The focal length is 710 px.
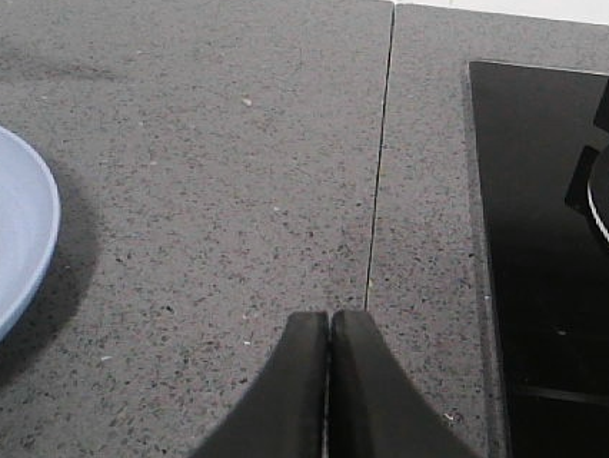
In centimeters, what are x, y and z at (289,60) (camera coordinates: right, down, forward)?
(-1.0, -11.8, 49.2)

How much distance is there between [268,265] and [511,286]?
0.114 metres

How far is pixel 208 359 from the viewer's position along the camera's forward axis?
298 millimetres

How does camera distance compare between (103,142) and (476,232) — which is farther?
(103,142)

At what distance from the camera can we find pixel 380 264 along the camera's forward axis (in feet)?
1.129

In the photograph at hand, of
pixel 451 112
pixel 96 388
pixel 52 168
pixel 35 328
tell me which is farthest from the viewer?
pixel 451 112

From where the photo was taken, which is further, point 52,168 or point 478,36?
point 478,36

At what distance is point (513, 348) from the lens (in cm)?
30.1

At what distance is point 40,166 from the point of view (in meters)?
0.341

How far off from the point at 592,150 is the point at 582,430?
0.647ft

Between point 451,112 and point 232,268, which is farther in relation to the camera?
point 451,112

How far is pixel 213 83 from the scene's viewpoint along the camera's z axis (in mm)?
465

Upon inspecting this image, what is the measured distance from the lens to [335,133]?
0.427 metres

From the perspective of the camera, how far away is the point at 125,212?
365mm

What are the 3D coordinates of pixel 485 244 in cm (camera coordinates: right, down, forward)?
(9.2, 0.8, 35.6)

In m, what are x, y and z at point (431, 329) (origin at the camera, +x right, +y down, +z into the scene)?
(0.056, 0.044, 0.314)

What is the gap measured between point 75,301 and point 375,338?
0.241 meters

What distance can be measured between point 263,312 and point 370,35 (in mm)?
288

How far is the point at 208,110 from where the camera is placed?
0.440 m

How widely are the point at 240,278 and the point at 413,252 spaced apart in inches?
3.40

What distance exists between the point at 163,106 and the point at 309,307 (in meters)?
0.187

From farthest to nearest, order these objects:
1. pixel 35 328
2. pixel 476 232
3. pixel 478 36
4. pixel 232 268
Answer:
pixel 478 36, pixel 476 232, pixel 232 268, pixel 35 328

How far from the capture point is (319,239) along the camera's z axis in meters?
0.356
